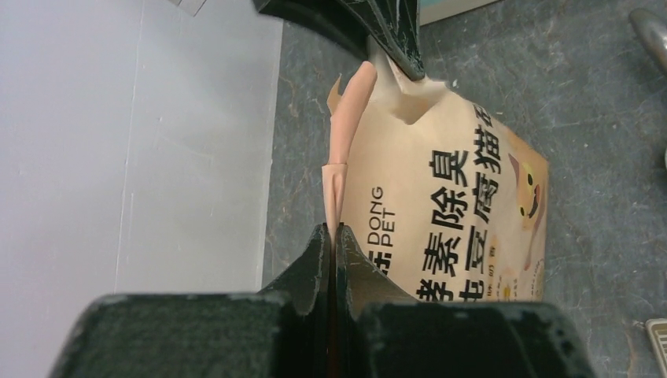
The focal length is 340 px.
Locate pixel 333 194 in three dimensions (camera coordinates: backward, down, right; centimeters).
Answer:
(-13.8, 0.2, -0.2)

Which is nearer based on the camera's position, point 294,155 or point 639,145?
point 639,145

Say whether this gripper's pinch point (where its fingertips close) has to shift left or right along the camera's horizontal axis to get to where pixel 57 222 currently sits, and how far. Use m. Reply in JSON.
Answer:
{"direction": "left", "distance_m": 0.356}

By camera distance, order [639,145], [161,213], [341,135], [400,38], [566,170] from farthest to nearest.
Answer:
[161,213]
[566,170]
[639,145]
[400,38]
[341,135]

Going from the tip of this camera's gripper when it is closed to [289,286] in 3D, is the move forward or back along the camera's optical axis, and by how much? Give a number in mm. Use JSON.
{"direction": "back", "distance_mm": 66}

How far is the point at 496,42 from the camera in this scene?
38.0 cm

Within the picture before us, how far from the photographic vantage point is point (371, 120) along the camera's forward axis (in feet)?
0.531

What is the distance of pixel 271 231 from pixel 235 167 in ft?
0.434

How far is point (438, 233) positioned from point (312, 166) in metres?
0.422

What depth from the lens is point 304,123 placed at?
0.588 meters

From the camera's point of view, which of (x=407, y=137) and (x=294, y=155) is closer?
(x=407, y=137)

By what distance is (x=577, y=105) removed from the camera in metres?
0.325

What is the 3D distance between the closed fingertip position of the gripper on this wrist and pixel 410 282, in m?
0.041

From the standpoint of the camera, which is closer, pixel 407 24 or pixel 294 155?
pixel 407 24

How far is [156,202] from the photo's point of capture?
51.2cm

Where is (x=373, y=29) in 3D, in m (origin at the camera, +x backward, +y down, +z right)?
(-0.222, -0.105, 0.023)

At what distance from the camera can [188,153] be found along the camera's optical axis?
545 millimetres

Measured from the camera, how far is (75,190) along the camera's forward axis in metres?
0.439

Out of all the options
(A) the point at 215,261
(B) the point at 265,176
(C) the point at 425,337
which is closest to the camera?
(C) the point at 425,337

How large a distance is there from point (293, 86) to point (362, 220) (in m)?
0.512

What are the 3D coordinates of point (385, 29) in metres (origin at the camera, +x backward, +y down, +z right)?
(-0.222, -0.105, 0.030)

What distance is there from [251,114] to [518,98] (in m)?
0.444

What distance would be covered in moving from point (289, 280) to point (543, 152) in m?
0.341

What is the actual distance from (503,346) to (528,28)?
420 mm

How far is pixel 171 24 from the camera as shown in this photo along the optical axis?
519 mm

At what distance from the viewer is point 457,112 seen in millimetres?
172

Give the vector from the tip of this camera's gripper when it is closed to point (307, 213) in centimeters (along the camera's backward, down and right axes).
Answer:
(-41.6, 2.0, -5.0)
